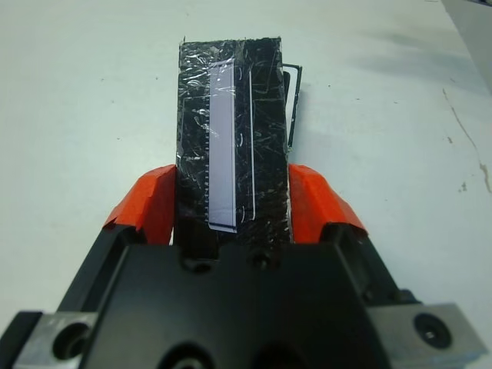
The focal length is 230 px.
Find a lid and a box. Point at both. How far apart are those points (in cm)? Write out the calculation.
Lid: pixel (231, 147), depth ~ 12.0 cm
Box: pixel (292, 92), depth ~ 21.0 cm
Offset in the image plane ~ 8.8 cm
Depth offset = 21.0 - 12.0 = 9.0 cm
Total distance = sqrt(offset in the image plane**2 + depth offset**2) = sqrt(8.8**2 + 9.0**2) = 12.6 cm
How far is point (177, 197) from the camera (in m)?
0.117
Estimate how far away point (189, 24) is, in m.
0.303
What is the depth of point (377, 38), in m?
0.296
